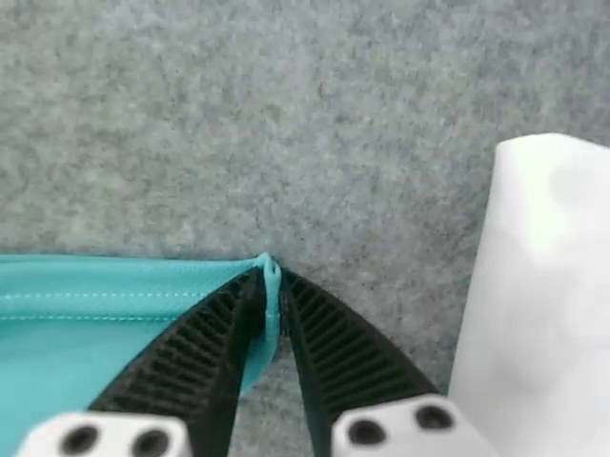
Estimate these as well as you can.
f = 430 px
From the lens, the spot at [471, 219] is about 12 cm away.
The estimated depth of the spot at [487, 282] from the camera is 12 cm.
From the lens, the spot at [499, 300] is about 11 cm away.
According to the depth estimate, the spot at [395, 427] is 7 cm from the camera.
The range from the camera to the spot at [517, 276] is 11 cm.
